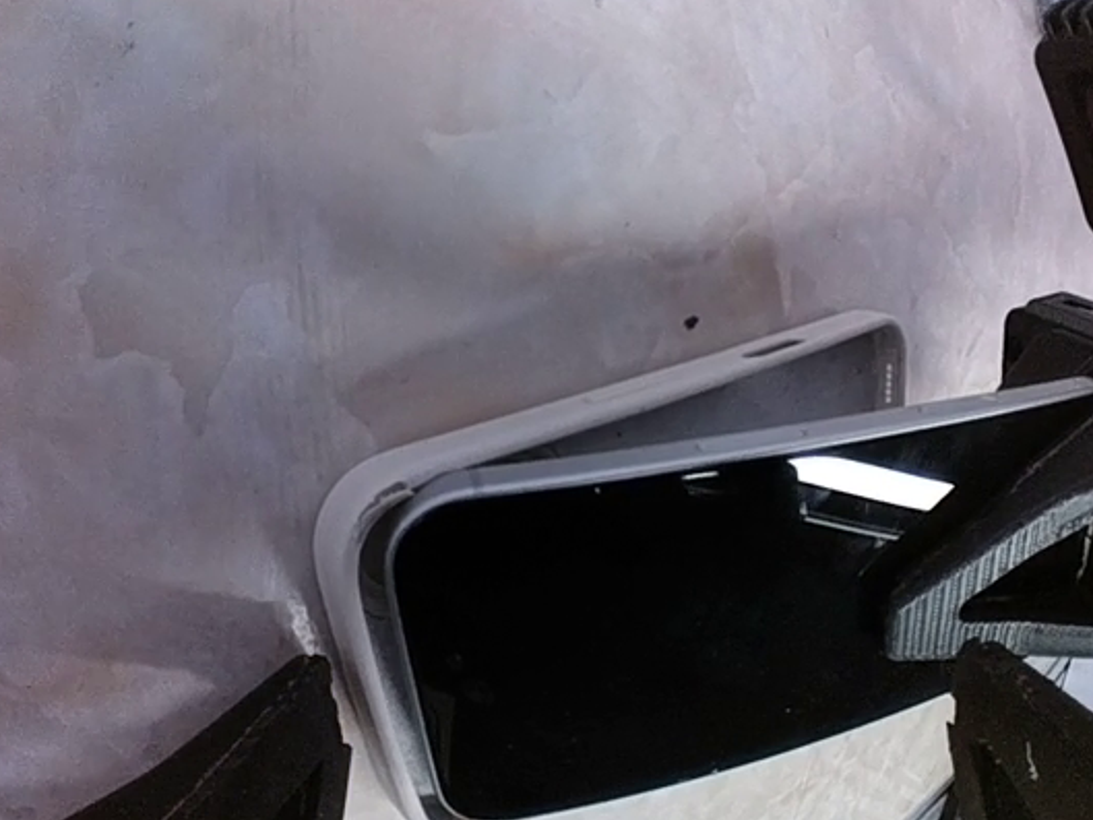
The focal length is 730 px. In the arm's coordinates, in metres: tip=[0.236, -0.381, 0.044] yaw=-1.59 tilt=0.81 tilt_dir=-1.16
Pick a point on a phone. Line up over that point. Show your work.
Phone: at (618, 624)
Where the gripper would land: (589, 666)
Gap right in the image ~ 0.004 m
Gap up in the image ~ 0.006 m
Image right, in the arm's axes = (cos(yaw), sin(yaw)) = (cos(-1.59), sin(-1.59)) = (-0.019, -1.000)
Image up, in the arm's axes = (-sin(yaw), cos(yaw)) = (1.000, -0.019)
Move = gap right * image right + gap up * image up = 0.004 * (-0.019, -1.000) + 0.006 * (1.000, -0.019) = (0.006, -0.004) m
Target = tip + move = (0.236, -0.381) + (0.006, -0.004) = (0.242, -0.385) m
Length of the move = sqrt(0.006**2 + (-0.004)**2) = 0.007 m
Lined up before moving (within 0.02 m)? 0.007 < 0.02, so yes
